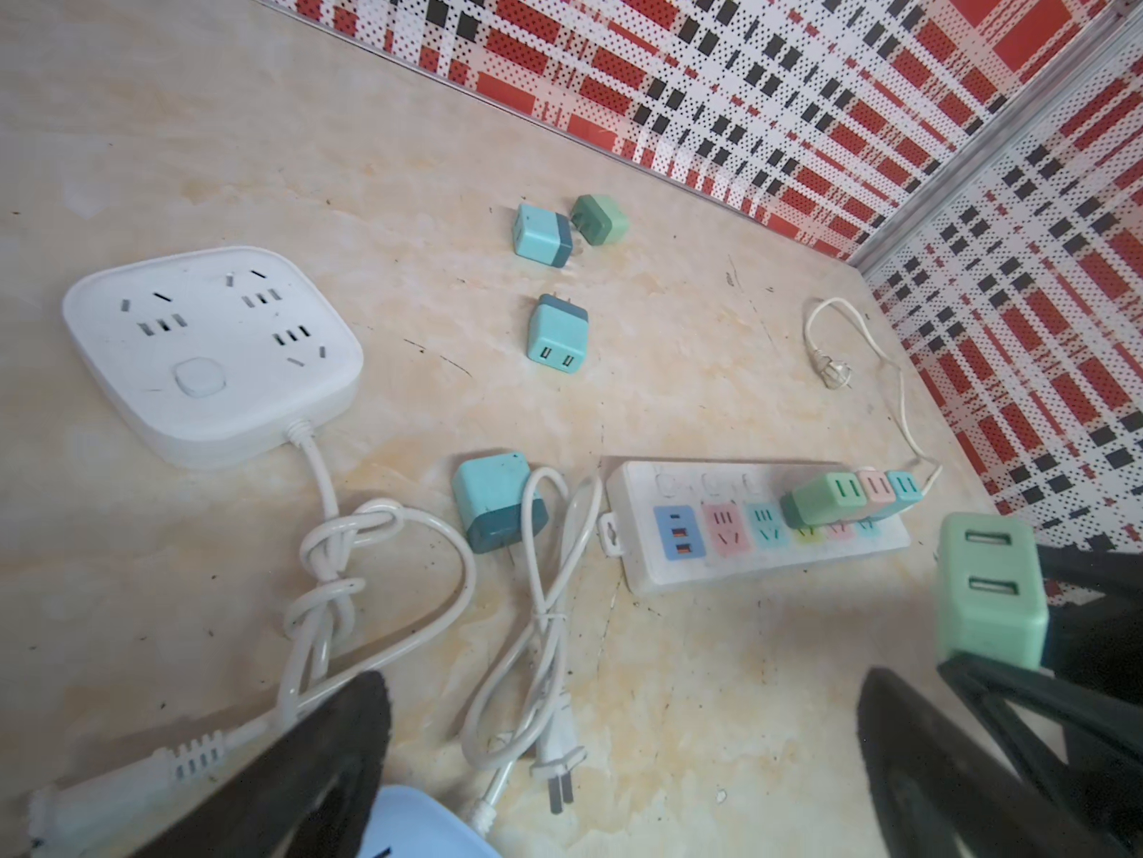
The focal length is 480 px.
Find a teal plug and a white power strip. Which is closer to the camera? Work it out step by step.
Teal plug: pixel (558, 326), depth ≈ 36.1 cm
White power strip: pixel (696, 525), depth ≈ 32.4 cm
Depths: 32.4 < 36.1
Closer: white power strip
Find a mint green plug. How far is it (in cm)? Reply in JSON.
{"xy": [991, 594], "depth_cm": 14.8}
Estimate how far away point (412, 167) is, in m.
0.40
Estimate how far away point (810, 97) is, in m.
0.66
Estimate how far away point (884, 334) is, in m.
0.76
